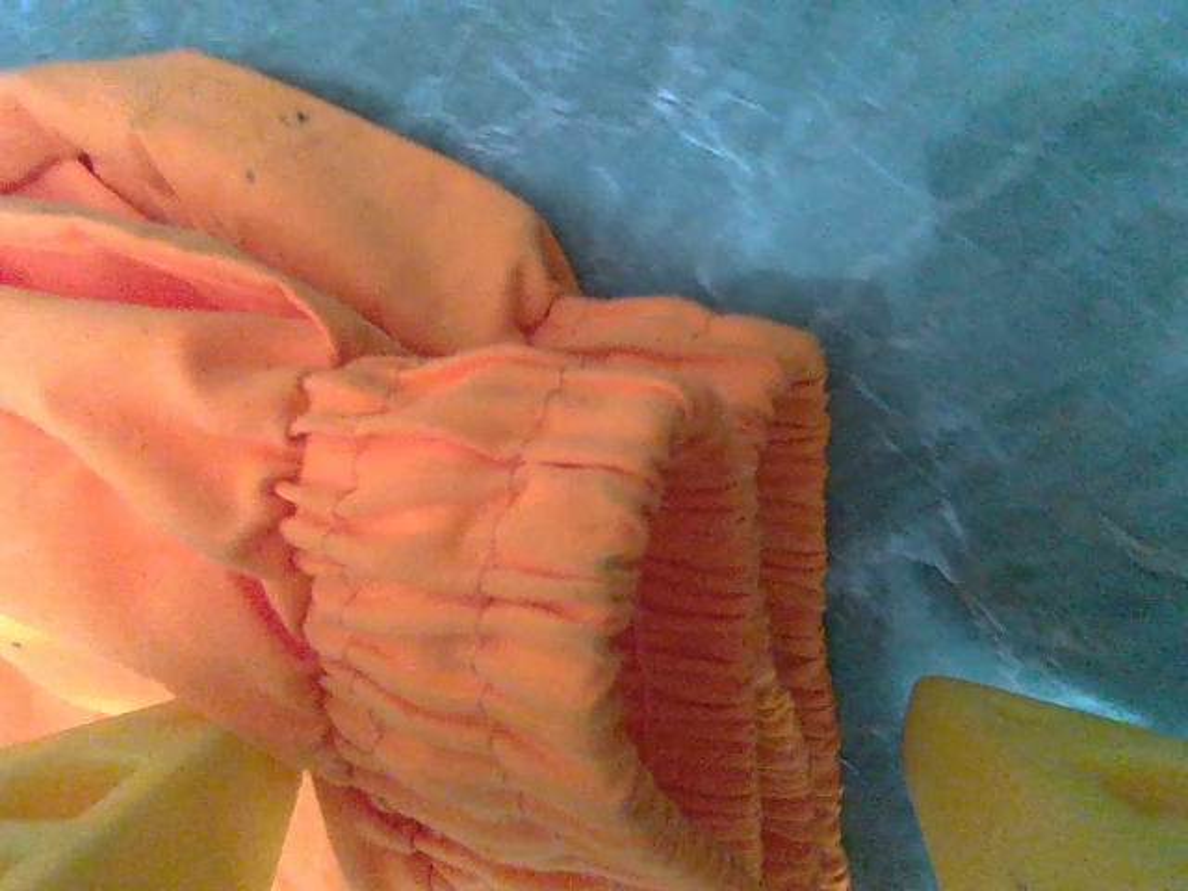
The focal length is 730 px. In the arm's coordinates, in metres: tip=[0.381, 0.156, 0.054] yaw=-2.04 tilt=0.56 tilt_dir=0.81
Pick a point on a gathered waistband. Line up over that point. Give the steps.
Gathered waistband: at (555, 613)
Spot straight below the gripper: (604, 712)
Error right in the picture ≈ 0.006 m (measured parallel to the ground, though from here the point appears left of the landing spot)
Error up in the picture ≈ 0.026 m
Picture right, in the arm's axes = (cos(yaw), sin(yaw)) = (cos(-2.04), sin(-2.04)) = (-0.452, -0.892)
Picture up, in the arm's axes = (-sin(yaw), cos(yaw)) = (0.892, -0.452)
Move = error right * picture right + error up * picture up = 0.006 * (-0.452, -0.892) + 0.026 * (0.892, -0.452) = (0.020, -0.017) m
Target = tip + move = (0.381, 0.156) + (0.020, -0.017) = (0.401, 0.139) m
Distance to move = sqrt(0.020^2 + (-0.017)^2) = 0.026 m
Already lined up (within 0.02 m)? 0.026 >= 0.02, so no
